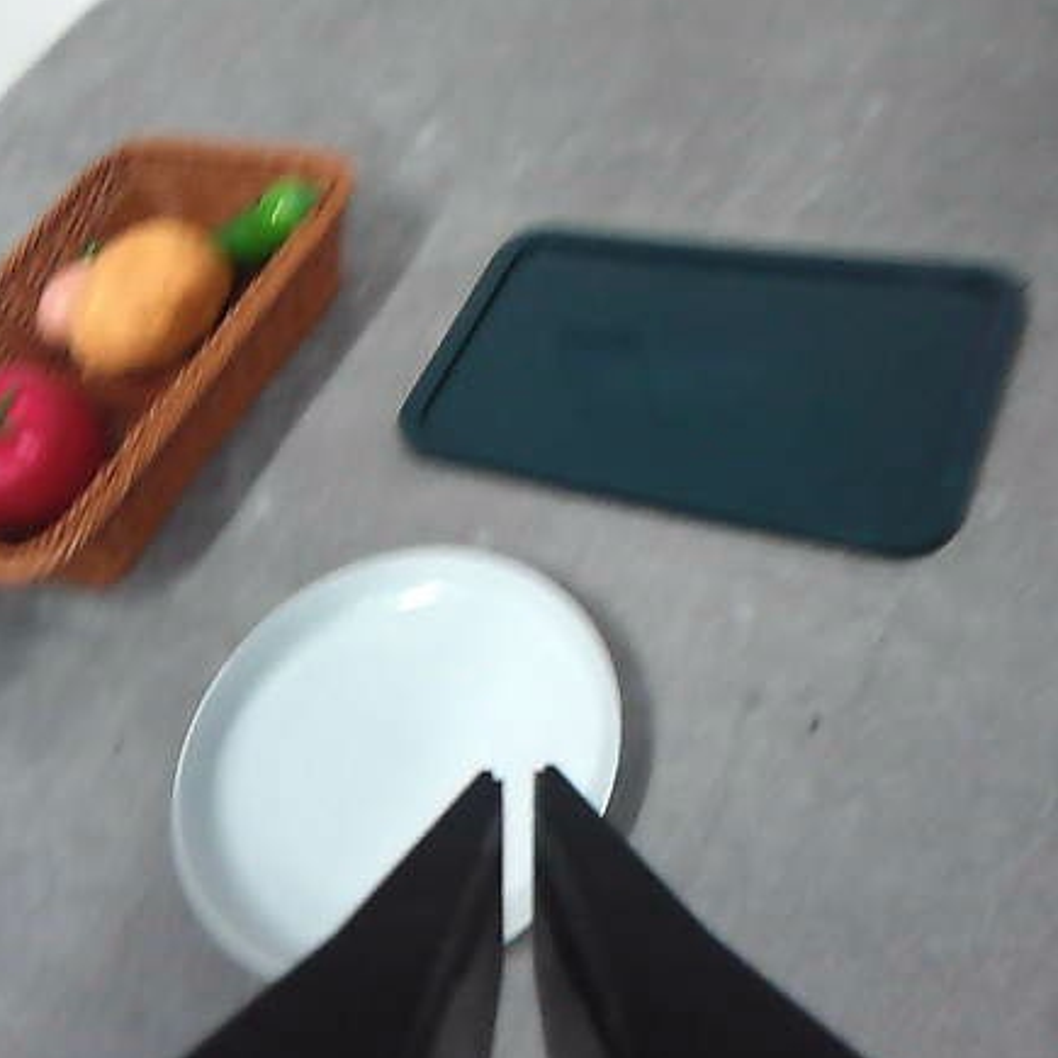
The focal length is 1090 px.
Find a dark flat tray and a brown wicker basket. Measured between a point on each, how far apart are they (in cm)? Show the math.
Dark flat tray: pixel (726, 387), depth ~ 50.6 cm
Brown wicker basket: pixel (181, 426), depth ~ 54.3 cm
Offset across the image ~ 26.3 cm
Depth offset = 54.3 - 50.6 = 3.7 cm
Total distance = sqrt(offset across the image**2 + depth offset**2) = sqrt(26.3**2 + 3.7**2) = 26.6 cm
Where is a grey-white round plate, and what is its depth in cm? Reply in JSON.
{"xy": [400, 740], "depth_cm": 44.9}
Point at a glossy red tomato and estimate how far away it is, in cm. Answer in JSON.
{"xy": [15, 443], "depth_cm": 53.3}
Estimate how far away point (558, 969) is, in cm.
10.2
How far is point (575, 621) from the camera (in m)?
0.445
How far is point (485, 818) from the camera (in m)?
0.108
